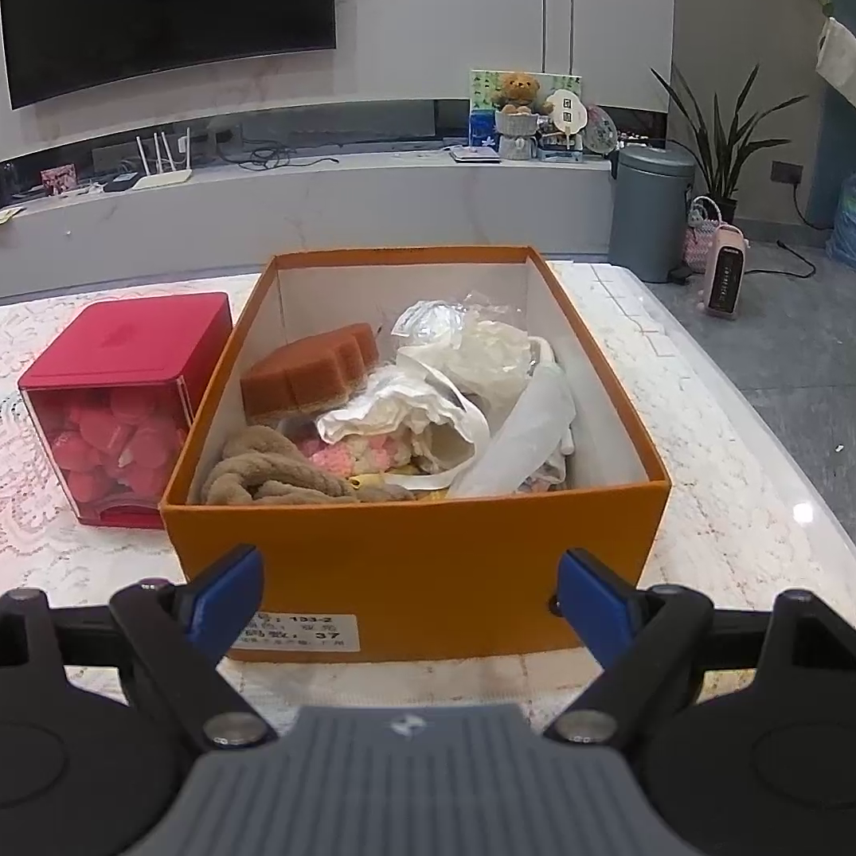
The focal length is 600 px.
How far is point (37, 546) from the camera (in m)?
0.335
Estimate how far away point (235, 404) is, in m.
0.322
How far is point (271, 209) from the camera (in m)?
1.726
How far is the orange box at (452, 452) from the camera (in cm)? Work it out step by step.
Physical size: about 20.2 cm
Edge pixels: (177, 462), (653, 445)
Size in pixels = sqrt((653 - 177)^2 + (462 - 445)^2) = 476 px
Distance = focal length * physical size / size in pixels = 600 * 20.2 / 476 = 25.5 cm
